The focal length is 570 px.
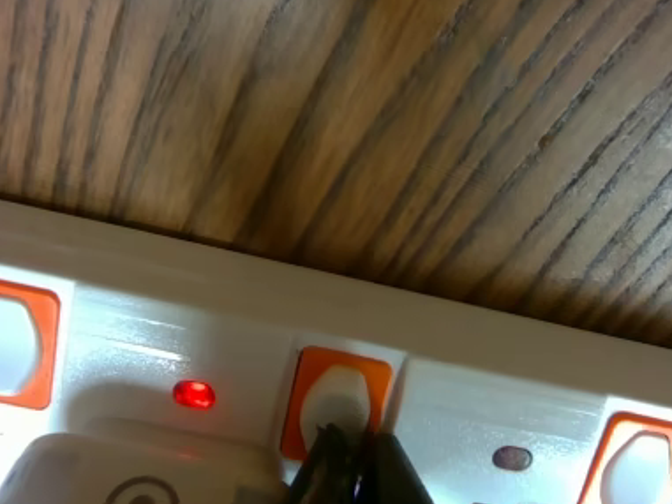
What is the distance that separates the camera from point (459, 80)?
0.089 m

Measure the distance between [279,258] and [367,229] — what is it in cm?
1.8

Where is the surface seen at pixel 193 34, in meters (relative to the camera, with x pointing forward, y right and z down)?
(0.089, -0.022, -0.034)

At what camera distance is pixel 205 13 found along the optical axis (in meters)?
0.088

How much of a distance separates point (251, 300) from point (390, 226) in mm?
28

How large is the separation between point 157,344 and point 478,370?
0.053 metres

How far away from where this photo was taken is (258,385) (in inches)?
3.77

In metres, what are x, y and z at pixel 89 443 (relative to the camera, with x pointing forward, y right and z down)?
(0.087, -0.037, 0.029)

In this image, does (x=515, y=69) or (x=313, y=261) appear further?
(x=313, y=261)

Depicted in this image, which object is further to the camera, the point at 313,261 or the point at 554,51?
the point at 313,261

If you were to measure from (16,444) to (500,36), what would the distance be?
0.107 m

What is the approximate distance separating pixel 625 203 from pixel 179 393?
83 millimetres

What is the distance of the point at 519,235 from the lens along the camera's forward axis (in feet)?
0.337

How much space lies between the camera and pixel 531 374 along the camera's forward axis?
9.5 cm

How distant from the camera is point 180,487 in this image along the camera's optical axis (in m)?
0.083

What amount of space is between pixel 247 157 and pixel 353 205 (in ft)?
0.066

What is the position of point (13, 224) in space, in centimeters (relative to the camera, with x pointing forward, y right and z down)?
(10.0, -5.5, -0.5)

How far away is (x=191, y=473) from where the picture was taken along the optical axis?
3.34 inches

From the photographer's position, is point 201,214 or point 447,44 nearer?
point 447,44

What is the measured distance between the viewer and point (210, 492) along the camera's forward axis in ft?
0.272

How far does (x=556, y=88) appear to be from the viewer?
0.088 meters
